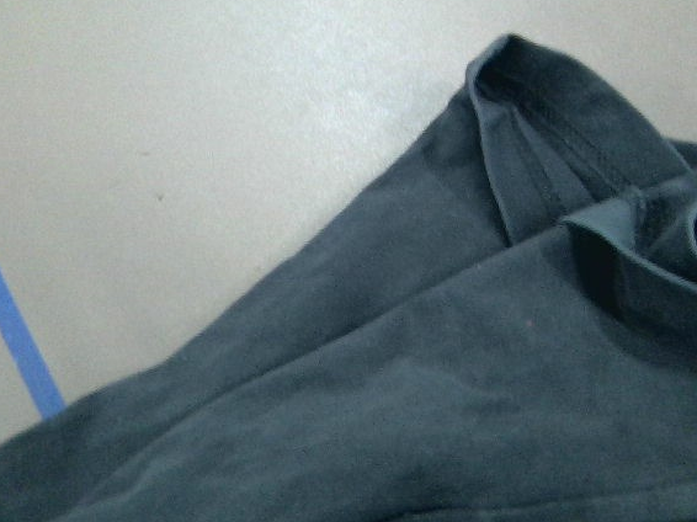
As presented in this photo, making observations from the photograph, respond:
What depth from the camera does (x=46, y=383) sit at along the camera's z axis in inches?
8.18

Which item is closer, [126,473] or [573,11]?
[126,473]

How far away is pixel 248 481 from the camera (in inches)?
6.34

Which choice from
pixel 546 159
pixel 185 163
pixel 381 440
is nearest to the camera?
pixel 381 440

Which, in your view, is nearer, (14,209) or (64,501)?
(64,501)

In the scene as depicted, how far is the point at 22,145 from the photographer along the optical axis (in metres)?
0.24

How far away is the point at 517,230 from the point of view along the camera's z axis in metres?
0.19

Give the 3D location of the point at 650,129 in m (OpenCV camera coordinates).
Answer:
(0.098, -0.042, 0.185)

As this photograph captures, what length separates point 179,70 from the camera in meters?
0.24

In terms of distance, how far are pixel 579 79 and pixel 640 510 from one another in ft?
0.44

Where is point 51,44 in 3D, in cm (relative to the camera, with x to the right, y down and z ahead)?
(-13.4, -9.7, 25.5)

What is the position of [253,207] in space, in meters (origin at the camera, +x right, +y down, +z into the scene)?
(-0.037, -0.021, 0.220)

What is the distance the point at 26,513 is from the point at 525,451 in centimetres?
15.1

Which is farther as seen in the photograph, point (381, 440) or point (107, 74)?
point (107, 74)

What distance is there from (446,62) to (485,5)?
0.03 meters

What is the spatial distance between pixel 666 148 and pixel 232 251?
0.502 ft

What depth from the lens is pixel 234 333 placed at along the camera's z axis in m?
0.18

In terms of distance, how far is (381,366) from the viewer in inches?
6.98

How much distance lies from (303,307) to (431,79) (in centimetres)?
10.9

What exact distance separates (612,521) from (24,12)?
30.9cm

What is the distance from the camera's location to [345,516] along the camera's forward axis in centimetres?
15.7

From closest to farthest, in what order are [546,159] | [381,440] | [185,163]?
[381,440], [546,159], [185,163]

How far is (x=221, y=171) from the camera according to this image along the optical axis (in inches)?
8.90
